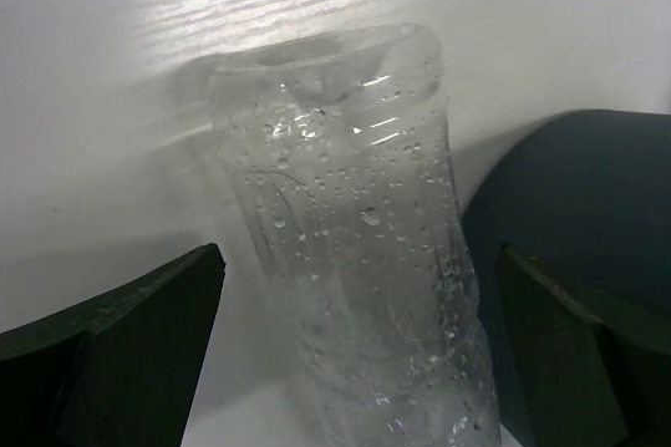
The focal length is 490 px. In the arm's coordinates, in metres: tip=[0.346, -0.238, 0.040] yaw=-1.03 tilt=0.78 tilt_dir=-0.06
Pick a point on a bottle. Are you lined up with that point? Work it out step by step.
Bottle: at (329, 121)
Where the gripper would land if it went straight down: (348, 250)
Error right in the picture ≈ -0.004 m
Error up in the picture ≈ 0.041 m
Picture right, in the arm's axes = (cos(yaw), sin(yaw)) = (cos(-1.03), sin(-1.03)) = (0.515, -0.857)
Picture up, in the arm's axes = (-sin(yaw), cos(yaw)) = (0.857, 0.515)
Move = error right · picture right + error up · picture up = -0.004 · (0.515, -0.857) + 0.041 · (0.857, 0.515) = (0.033, 0.025) m
Target = tip + move = (0.346, -0.238) + (0.033, 0.025) = (0.379, -0.213) m
Length of the move = √(0.033² + 0.025²) = 0.041 m
Lined up (within 0.02 m)? 0.041 ≥ 0.02, so no
